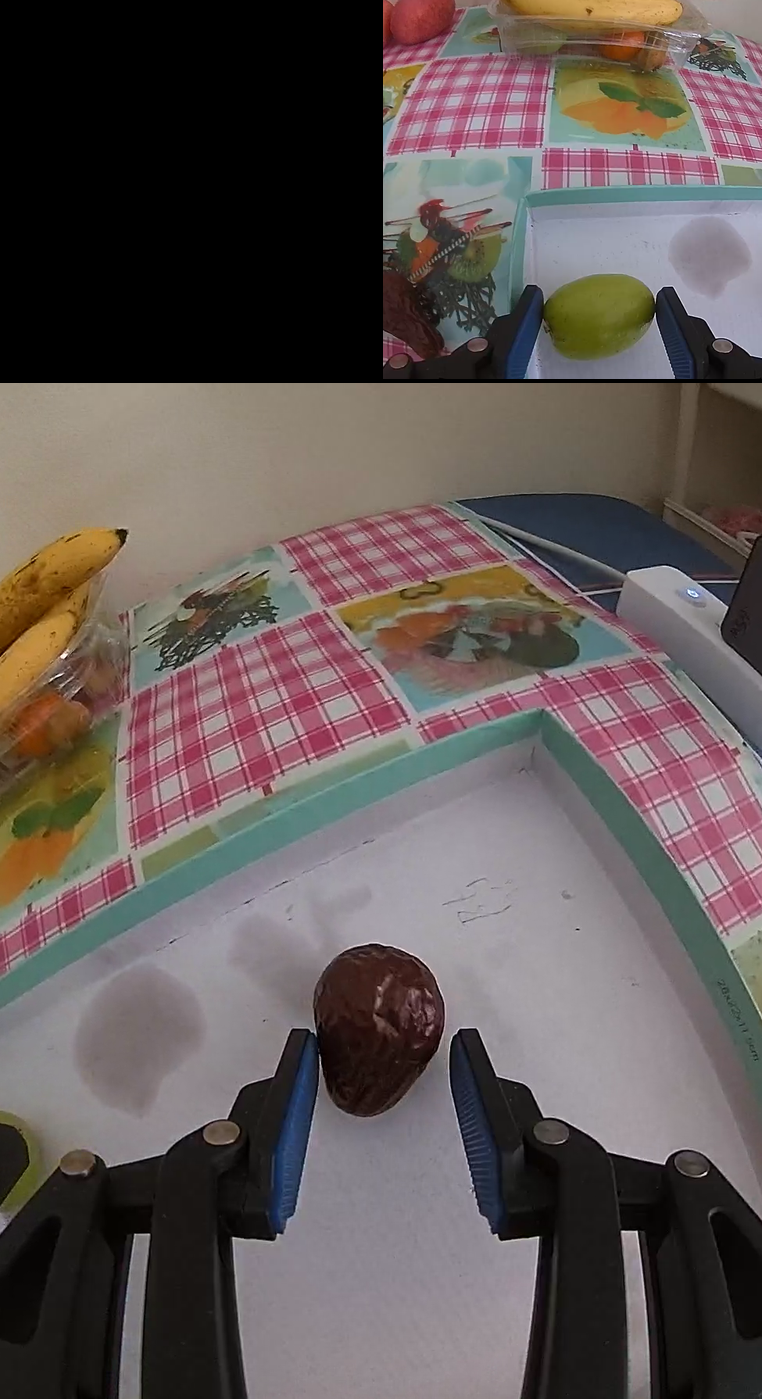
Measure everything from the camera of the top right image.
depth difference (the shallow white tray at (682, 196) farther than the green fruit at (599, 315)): 4.8 centimetres
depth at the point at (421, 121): 19.0 centimetres
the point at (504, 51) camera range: 23.4 centimetres
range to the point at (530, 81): 21.4 centimetres
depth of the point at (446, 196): 16.4 centimetres
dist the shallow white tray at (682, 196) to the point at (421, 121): 19.3 centimetres
